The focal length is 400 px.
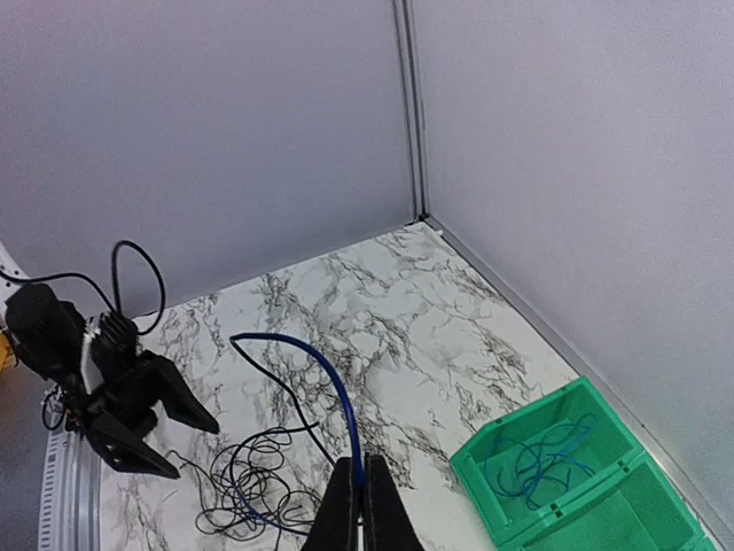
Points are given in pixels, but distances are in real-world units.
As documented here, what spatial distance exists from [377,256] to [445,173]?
215mm

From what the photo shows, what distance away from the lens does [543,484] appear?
37.7 cm

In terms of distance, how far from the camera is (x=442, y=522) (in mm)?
371

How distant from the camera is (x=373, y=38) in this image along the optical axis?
667mm

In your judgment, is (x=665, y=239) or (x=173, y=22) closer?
(x=665, y=239)

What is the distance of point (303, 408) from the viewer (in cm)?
52.5

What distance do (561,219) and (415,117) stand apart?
0.409 meters

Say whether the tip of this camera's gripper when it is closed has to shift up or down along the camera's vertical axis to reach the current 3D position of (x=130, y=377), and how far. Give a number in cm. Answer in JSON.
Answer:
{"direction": "down", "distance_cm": 4.0}

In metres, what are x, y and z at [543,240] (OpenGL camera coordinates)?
(0.273, 0.047, -0.538)

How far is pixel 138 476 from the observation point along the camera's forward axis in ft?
1.474

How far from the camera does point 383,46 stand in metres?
0.683

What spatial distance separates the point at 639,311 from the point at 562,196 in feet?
0.589

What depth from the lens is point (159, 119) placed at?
2.003 ft

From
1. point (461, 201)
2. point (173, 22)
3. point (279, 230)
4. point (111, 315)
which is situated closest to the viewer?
point (111, 315)

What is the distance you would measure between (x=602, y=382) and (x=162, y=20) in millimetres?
894

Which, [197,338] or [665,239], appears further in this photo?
[197,338]

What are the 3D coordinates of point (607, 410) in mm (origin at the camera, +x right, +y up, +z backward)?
(274, -150, -356)

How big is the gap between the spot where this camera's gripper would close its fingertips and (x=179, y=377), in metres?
0.285

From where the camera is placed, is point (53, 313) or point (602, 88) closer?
point (53, 313)

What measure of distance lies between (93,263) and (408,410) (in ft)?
2.216

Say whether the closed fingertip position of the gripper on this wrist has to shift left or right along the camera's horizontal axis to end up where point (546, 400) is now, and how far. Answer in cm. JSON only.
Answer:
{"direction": "right", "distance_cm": 20.8}

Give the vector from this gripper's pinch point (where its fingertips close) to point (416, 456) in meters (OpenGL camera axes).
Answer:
(0.071, -0.171, -0.350)

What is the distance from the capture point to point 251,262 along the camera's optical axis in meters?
0.835

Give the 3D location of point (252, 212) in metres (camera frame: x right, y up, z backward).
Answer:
(-0.211, 0.121, -0.779)

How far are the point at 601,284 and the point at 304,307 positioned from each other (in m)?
0.479

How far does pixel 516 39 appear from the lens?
43.3 cm

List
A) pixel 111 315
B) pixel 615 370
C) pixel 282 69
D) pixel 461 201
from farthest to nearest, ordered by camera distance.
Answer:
1. pixel 461 201
2. pixel 282 69
3. pixel 615 370
4. pixel 111 315
